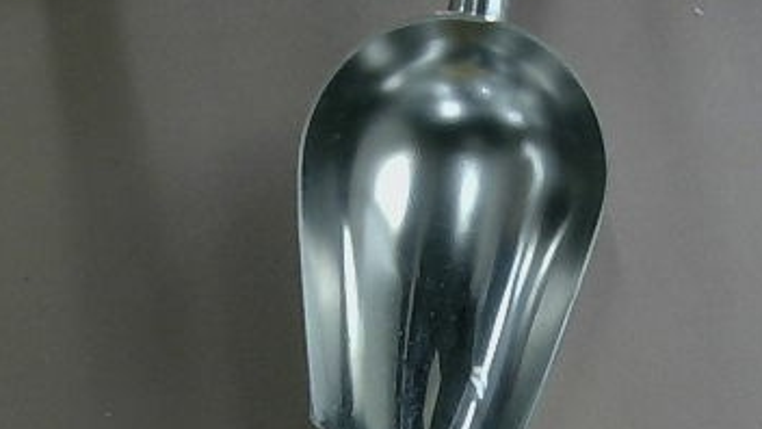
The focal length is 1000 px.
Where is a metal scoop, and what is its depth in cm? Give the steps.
Position in the image: (455, 157)
Edge pixels: (301, 149), (602, 149)
Size in pixels = 602 − 301 = 301 px
True size ≈ 9.4 cm
Depth = focal length × true size ÷ size in pixels = 1000 × 9.4 ÷ 301 = 31.2 cm
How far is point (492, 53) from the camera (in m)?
0.310
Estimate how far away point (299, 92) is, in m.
0.355
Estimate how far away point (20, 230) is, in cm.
35.2
